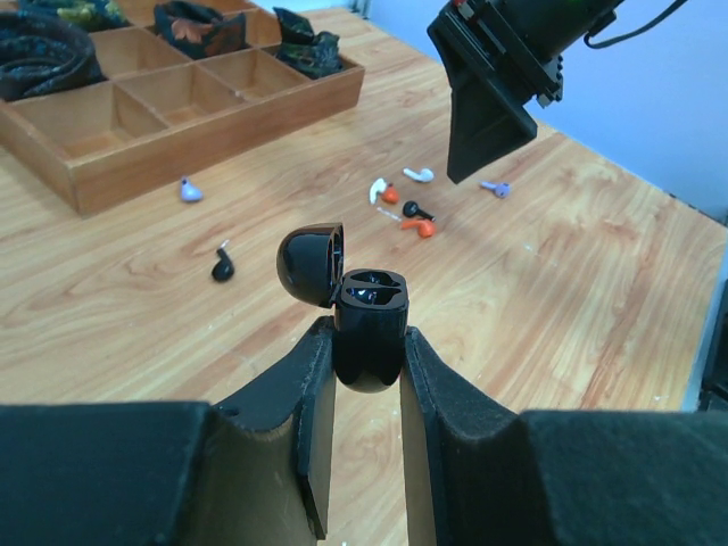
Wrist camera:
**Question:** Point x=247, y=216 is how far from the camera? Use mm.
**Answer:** 379

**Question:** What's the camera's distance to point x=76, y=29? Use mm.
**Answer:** 367

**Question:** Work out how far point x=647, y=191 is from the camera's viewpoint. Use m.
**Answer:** 0.596

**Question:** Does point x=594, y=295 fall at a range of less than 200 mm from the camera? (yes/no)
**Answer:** No

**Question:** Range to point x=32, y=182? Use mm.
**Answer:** 346

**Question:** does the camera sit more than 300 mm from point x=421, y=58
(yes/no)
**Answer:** Yes

